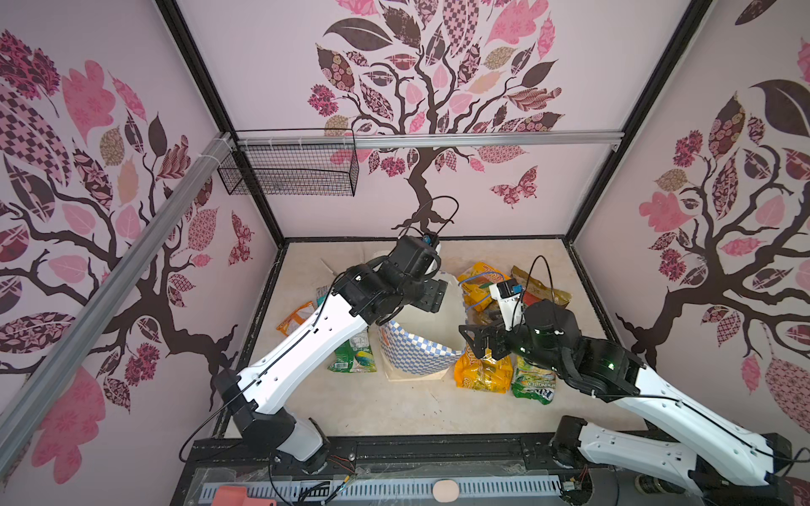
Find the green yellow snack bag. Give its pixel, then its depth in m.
(527, 380), 0.853 m
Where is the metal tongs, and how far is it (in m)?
(328, 267), 1.123 m
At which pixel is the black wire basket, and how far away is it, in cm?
(276, 170), 124.2 cm
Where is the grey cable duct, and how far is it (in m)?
(208, 492), 0.721 m
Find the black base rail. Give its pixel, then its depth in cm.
(219, 460), 77.2 cm
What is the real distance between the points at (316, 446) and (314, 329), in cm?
35.2
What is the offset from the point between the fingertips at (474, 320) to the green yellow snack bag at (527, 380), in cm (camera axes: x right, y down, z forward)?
18.3, 20.0, 18.3
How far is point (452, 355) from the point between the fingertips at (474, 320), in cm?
9.6
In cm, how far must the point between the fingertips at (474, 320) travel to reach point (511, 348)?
11.8
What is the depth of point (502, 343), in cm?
57.7
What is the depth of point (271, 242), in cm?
123.1
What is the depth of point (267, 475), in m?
0.74
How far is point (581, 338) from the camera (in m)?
0.49
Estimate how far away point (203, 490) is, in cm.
72.5
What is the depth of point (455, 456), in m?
0.77
